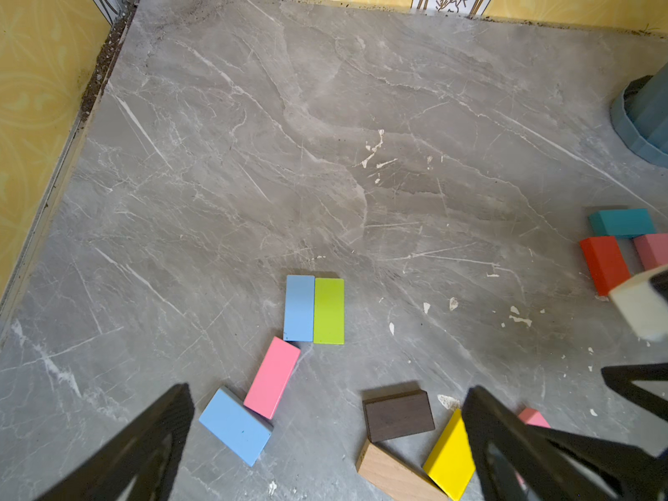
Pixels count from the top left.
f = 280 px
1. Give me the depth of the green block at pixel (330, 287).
~28.5 cm.
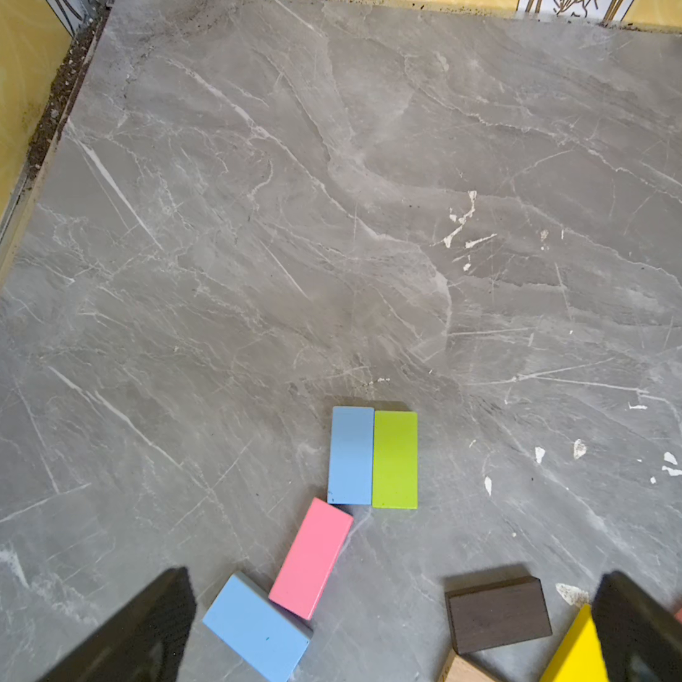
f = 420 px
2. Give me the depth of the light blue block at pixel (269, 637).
~24.4 cm.
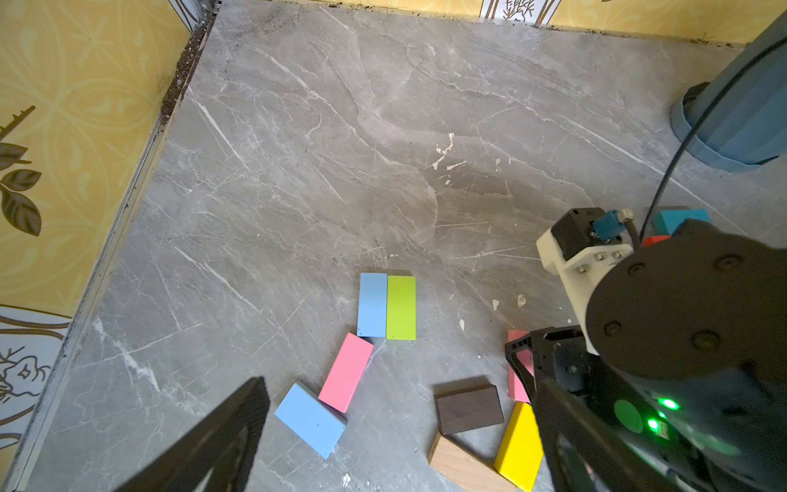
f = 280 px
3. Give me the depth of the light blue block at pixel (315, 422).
~24.6 cm.
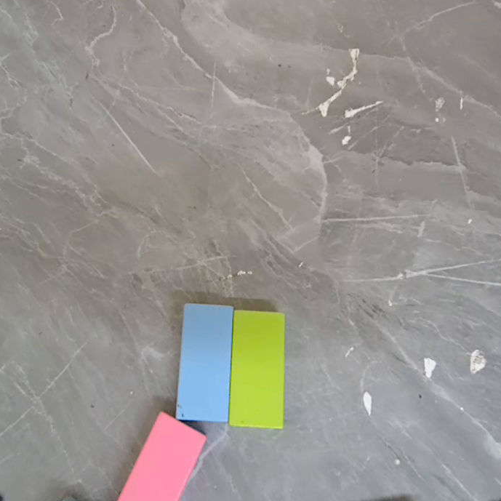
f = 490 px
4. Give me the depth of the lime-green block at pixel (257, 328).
~28.1 cm.
